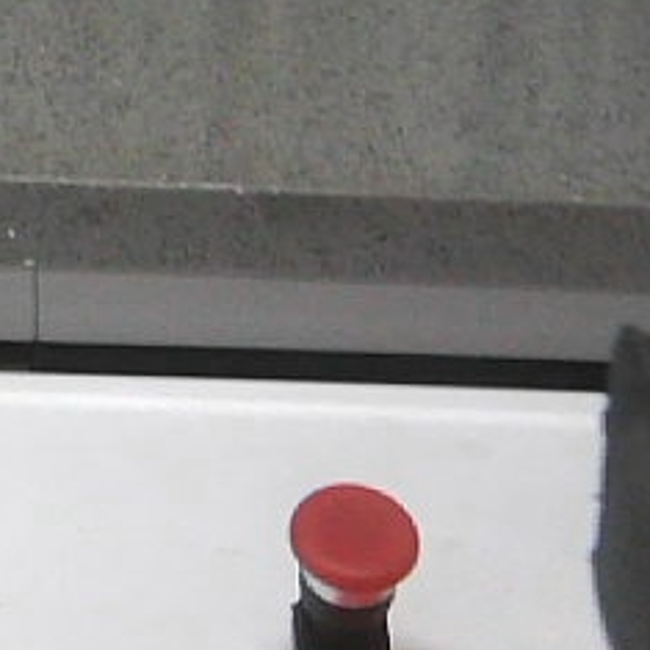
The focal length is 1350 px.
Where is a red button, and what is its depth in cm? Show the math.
Position in the image: (355, 537)
Endpoints: (295, 510), (409, 567)
Size in pixels = √((409 − 295)² + (567 − 510)²) = 127 px
Real size ≈ 3.7 cm
Distance from the camera = focal length × real size / size in pixels = 1350 × 3.7 / 127 = 39.3 cm
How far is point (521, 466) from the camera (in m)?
0.532
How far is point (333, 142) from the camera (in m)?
0.549
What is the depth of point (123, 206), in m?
0.520
